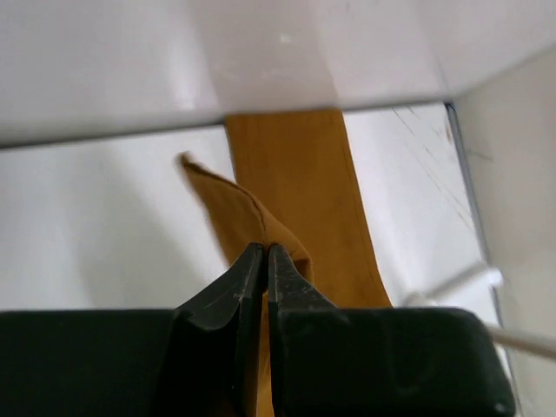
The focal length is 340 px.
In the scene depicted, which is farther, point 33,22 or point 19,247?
point 19,247

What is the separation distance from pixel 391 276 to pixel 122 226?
36.7 cm

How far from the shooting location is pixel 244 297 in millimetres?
86

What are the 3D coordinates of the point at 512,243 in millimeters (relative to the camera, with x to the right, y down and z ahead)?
(405, 53, 587)

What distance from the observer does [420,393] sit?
0.095ft

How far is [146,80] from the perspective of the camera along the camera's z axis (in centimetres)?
28.5

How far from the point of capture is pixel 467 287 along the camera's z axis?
54.8cm

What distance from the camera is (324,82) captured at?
15.33 inches

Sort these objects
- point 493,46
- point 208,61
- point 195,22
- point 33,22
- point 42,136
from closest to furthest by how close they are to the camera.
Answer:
1. point 33,22
2. point 195,22
3. point 208,61
4. point 42,136
5. point 493,46

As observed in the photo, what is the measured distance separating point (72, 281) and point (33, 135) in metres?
0.15

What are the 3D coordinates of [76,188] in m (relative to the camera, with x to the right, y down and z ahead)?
(-0.206, -0.025, 0.341)

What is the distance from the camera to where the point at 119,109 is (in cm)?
32.6

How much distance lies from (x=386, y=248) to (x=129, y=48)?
0.41m

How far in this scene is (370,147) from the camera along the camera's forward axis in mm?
506

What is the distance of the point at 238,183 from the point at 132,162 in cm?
12.0

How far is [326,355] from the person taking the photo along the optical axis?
3.1cm

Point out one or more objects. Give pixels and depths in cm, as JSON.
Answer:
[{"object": "wall", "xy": [261, 52], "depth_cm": 28.7}, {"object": "table", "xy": [104, 208], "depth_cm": 35.0}, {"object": "trousers", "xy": [300, 174], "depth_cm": 44.7}]

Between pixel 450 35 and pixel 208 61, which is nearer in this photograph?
pixel 208 61
